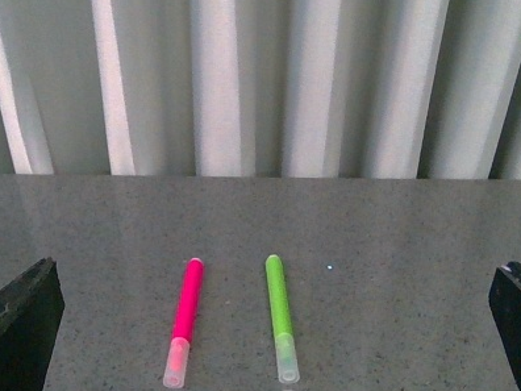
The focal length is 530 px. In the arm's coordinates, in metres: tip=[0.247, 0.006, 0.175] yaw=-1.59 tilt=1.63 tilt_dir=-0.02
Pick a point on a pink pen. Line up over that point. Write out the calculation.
Pink pen: at (186, 312)
Where the gripper would land: below the image
Gap right in the image ~ -0.048 m
Gap up in the image ~ 0.255 m
Image right, in the arm's axes = (cos(yaw), sin(yaw)) = (cos(-1.59), sin(-1.59)) = (-0.019, -1.000)
Image up, in the arm's axes = (-sin(yaw), cos(yaw)) = (1.000, -0.019)
Move = gap right * image right + gap up * image up = -0.048 * (-0.019, -1.000) + 0.255 * (1.000, -0.019) = (0.256, 0.043) m
Goal = tip + move = (0.247, 0.006) + (0.256, 0.043) = (0.503, 0.049) m
Distance to move = sqrt(0.256**2 + 0.043**2) = 0.260 m
Already lined up (within 0.02 m)? 0.260 >= 0.02, so no
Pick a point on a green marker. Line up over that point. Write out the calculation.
Green marker: at (279, 312)
Where the gripper would land: below the image
Gap right in the image ~ 0.031 m
Gap up in the image ~ 0.257 m
Image right, in the arm's axes = (cos(yaw), sin(yaw)) = (cos(-1.59), sin(-1.59)) = (-0.019, -1.000)
Image up, in the arm's axes = (-sin(yaw), cos(yaw)) = (1.000, -0.019)
Move = gap right * image right + gap up * image up = 0.031 * (-0.019, -1.000) + 0.257 * (1.000, -0.019) = (0.256, -0.036) m
Goal = tip + move = (0.247, 0.006) + (0.256, -0.036) = (0.503, -0.030) m
Distance to move = sqrt(0.256**2 + (-0.036)**2) = 0.259 m
Already lined up (within 0.02 m)? 0.259 >= 0.02, so no
